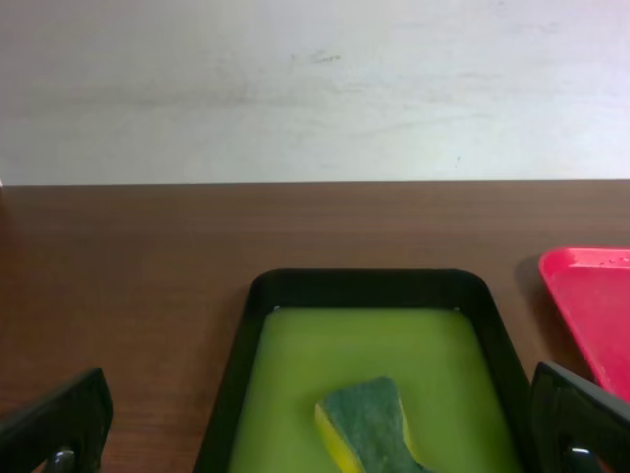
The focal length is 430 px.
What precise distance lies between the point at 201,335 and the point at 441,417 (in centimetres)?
19.7

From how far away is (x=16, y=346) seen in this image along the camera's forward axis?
1.164 feet

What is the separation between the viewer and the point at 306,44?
0.53 m

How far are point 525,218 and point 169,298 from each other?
1.335 ft

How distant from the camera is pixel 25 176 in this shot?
2.148 ft

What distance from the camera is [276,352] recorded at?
0.33 m

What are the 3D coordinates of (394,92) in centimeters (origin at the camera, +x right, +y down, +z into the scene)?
(10.4, -18.7, 55.3)

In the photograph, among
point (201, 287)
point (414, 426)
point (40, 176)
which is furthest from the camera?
point (40, 176)

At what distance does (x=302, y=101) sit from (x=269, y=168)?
10.7 cm

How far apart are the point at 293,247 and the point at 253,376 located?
0.18 meters

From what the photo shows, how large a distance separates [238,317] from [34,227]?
0.34 meters

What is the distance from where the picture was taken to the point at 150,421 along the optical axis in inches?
11.21

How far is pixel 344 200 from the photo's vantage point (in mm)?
565

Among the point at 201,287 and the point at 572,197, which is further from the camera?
the point at 572,197

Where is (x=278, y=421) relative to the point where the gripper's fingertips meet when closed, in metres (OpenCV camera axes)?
(-0.024, 0.086, 0.182)

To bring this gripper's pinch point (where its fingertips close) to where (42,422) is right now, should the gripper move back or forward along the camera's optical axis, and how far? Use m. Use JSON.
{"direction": "back", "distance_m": 0.021}

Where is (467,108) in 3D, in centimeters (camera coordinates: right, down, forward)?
(20.2, -16.8, 55.5)

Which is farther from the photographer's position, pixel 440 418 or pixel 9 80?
pixel 9 80

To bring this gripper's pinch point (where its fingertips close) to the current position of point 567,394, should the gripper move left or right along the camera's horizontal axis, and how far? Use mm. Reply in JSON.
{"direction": "right", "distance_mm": 47}

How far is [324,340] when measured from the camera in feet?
1.11

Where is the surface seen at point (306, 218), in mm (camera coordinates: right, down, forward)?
(-10, -22, 525)

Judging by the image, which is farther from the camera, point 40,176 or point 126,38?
point 40,176

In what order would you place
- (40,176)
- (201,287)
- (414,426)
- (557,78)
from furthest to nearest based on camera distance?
(40,176) → (557,78) → (201,287) → (414,426)

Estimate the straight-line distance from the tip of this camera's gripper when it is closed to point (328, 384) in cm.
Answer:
21.7

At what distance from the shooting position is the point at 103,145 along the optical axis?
2.032 ft

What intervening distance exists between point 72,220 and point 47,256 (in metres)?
0.09

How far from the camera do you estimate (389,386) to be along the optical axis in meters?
0.27
